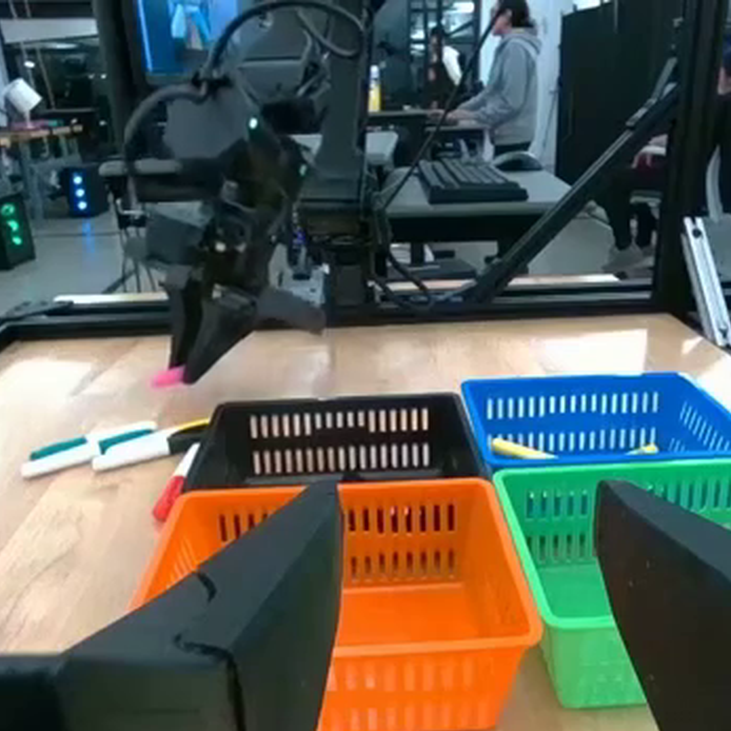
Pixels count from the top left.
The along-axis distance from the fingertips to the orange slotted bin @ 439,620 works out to 6.9 in.
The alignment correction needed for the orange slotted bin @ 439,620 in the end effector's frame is 0.3 in right and 6.4 in down.
